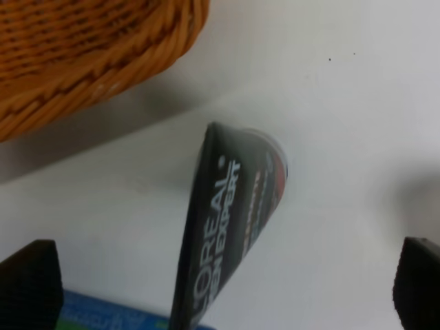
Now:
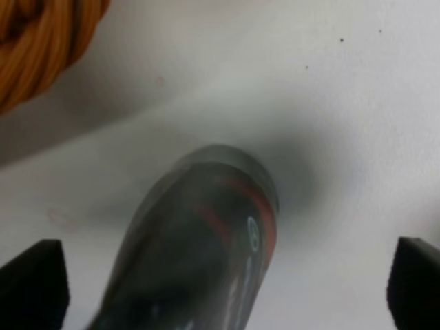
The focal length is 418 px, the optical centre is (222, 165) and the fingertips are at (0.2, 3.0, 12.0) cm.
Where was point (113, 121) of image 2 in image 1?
[177, 113]
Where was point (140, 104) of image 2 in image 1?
[196, 101]
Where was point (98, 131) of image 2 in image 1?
[166, 120]
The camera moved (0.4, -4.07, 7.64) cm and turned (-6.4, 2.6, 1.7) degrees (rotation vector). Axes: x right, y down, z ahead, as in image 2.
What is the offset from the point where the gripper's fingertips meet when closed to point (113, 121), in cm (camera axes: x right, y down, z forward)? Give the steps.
Match in image 1: (177, 113)
Lens distortion: small
Without the rotation = (177, 113) rotated by (6.4, -2.6, -1.7) degrees = (154, 66)
Shift in y = 66 - 121 = -55 px
Pixels from centre = 66 - 165 = -99 px
Depth = (focal length * move down - pixels from centre * move ahead) / shift = (418 * (-4.07) - (-99) * 7.64) / (-55) = (-1701.26 - (-756.36)) / (-55) = -944.9 / (-55) = 17.2 cm
Right of the camera = (x - centre x) * depth / focal length = (113 - 222) * 17.2 / 418 = -4.5 cm
Down from the camera = (y - centre y) * depth / focal length = (121 - 165) * 17.2 / 418 = -1.8 cm
Offset = (right, down, depth) - fingertips = (-4.5, -1.8, 17.2) - (0.2, 3.0, 12.0) = (-4.7, -4.8, 5.2) cm
Would closing now pinch that exact spot? no
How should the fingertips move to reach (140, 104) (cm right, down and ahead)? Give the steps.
Match in image 1: (196, 101)
Lens distortion: small
Without the rotation = (196, 101) rotated by (6.4, -2.6, -1.7) degrees = (173, 53)
Shift in y = 53 - 104 = -51 px
Pixels from centre = 53 - 165 = -112 px
Depth = (focal length * move down - pixels from centre * move ahead) / shift = (418 * (-4.07) - (-112) * 7.64) / (-51) = (-1701.26 - (-855.68)) / (-51) = -845.58 / (-51) = 16.6 cm
Right of the camera = (x - centre x) * depth / focal length = (140 - 222) * 16.6 / 418 = -3.3 cm
Down from the camera = (y - centre y) * depth / focal length = (104 - 165) * 16.6 / 418 = -2.4 cm
Offset = (right, down, depth) - fingertips = (-3.3, -2.4, 16.6) - (0.2, 3.0, 12.0) = (-3.5, -5.4, 4.6) cm
Would closing now pinch that exact spot? no
